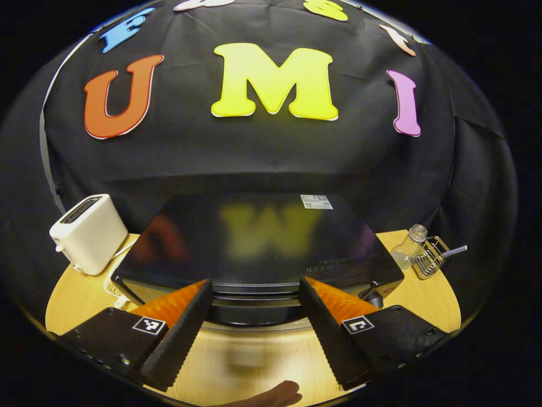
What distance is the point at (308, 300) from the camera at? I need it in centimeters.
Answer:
Depth: 11.2 cm.
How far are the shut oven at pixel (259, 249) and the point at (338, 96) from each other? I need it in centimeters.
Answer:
48.0 cm or so.
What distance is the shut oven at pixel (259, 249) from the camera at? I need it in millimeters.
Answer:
I'd say 176 mm.
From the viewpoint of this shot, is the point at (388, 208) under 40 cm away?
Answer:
no
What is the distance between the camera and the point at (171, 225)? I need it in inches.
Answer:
It's roughly 7.9 in from the lens.
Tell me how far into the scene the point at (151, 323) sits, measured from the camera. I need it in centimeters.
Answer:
The depth is 5.5 cm.
